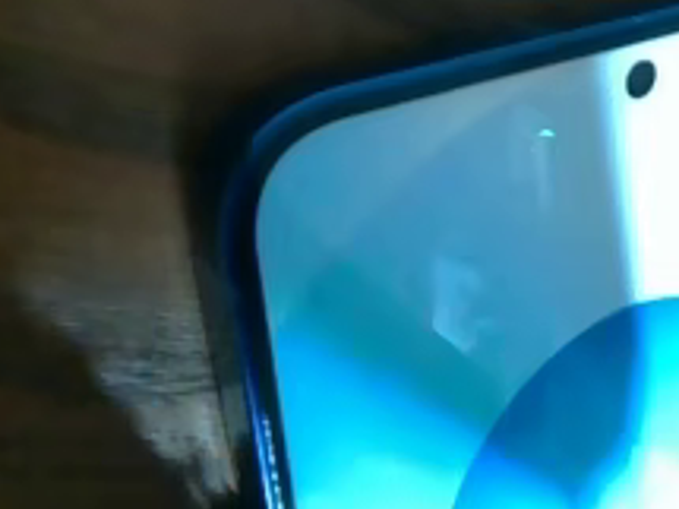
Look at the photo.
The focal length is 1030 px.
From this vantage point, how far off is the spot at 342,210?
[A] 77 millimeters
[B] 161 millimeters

A

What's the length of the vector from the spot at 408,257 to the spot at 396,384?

11 millimeters

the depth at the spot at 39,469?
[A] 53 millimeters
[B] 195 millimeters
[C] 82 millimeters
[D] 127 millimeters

C

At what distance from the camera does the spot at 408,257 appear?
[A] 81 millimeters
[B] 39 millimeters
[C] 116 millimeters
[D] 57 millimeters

A

